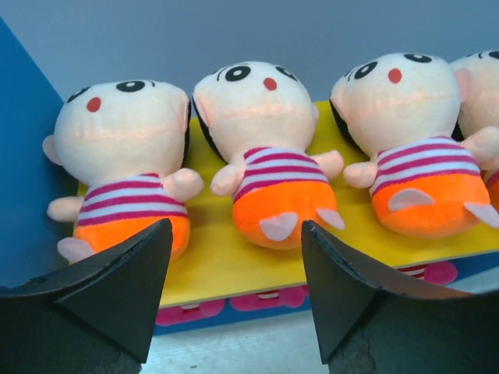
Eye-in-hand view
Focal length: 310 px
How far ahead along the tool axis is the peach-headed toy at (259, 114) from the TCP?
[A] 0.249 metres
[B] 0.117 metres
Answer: B
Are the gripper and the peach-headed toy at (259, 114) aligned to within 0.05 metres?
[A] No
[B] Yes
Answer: B
